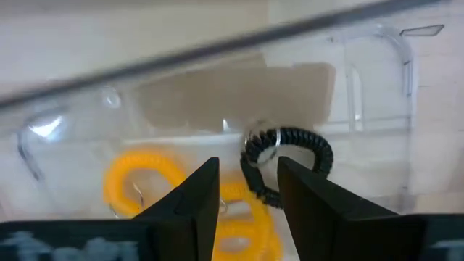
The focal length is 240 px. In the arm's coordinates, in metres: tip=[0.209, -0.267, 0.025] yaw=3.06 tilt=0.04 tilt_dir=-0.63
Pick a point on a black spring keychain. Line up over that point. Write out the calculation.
Black spring keychain: pixel (299, 137)
Going straight down, the gripper lands at: (250, 143)
Gap right in the picture: about 0.028 m
Gap up in the picture: about 0.005 m
Picture right, in the arm's axes = (cos(yaw), sin(yaw)) = (cos(3.06), sin(3.06)) = (-0.997, 0.082)
Picture up, in the arm's axes = (-sin(yaw), cos(yaw)) = (-0.082, -0.997)
Move = gap right * picture right + gap up * picture up = 0.028 * (-0.997, 0.082) + 0.005 * (-0.082, -0.997) = (-0.028, -0.003) m
Goal = tip + move = (0.209, -0.267) + (-0.028, -0.003) = (0.181, -0.270) m
Length of the move = sqrt((-0.028)^2 + (-0.003)^2) = 0.028 m
Lined up before the move (within 0.02 m)? 0.028 >= 0.02, so no
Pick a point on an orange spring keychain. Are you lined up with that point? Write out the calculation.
Orange spring keychain: pixel (255, 230)
Going straight down, the gripper lands at: (250, 143)
Gap right in the picture: about 0.005 m
Gap up in the picture: about -0.064 m
Picture right, in the arm's axes = (cos(yaw), sin(yaw)) = (cos(3.06), sin(3.06)) = (-0.997, 0.082)
Picture up, in the arm's axes = (-sin(yaw), cos(yaw)) = (-0.082, -0.997)
Move = gap right * picture right + gap up * picture up = 0.005 * (-0.997, 0.082) + (-0.064) * (-0.082, -0.997) = (0.000, 0.064) m
Goal = tip + move = (0.209, -0.267) + (0.000, 0.064) = (0.209, -0.203) m
Length of the move = sqrt(0.000^2 + 0.064^2) = 0.064 m
Lined up (within 0.02 m)? 0.064 >= 0.02, so no
